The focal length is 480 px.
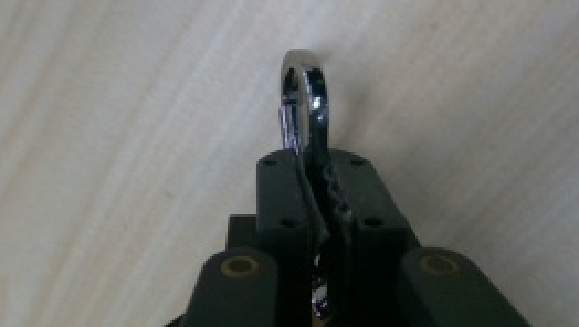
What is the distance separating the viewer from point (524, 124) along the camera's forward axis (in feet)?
0.330

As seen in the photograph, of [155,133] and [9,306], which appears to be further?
[9,306]

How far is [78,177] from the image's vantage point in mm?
129

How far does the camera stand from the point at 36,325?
0.482ft

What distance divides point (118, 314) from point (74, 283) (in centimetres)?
1.6

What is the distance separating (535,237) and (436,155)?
0.028 meters

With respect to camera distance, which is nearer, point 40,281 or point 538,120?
point 538,120

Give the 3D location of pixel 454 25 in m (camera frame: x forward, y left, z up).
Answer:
(0.098, -0.033, 0.028)

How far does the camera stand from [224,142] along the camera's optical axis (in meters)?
0.116

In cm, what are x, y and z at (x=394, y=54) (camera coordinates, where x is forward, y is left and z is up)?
(10.2, -2.2, 2.3)

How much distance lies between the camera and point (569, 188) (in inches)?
4.03

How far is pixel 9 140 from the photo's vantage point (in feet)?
0.428

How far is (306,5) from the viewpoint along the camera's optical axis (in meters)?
0.103

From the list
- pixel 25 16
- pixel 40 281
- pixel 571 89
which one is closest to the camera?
pixel 571 89

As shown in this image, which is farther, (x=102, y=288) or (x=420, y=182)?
(x=102, y=288)

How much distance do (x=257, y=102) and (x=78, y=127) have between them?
0.050m

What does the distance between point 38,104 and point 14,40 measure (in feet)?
0.057

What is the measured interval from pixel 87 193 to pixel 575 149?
0.118 meters

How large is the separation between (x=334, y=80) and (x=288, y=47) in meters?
0.013

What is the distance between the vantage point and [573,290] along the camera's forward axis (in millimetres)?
108

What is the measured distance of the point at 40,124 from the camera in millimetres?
127

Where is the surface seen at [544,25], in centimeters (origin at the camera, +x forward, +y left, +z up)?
(9.5, -5.0, 2.7)

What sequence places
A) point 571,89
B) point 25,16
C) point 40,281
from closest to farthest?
point 571,89 < point 25,16 < point 40,281
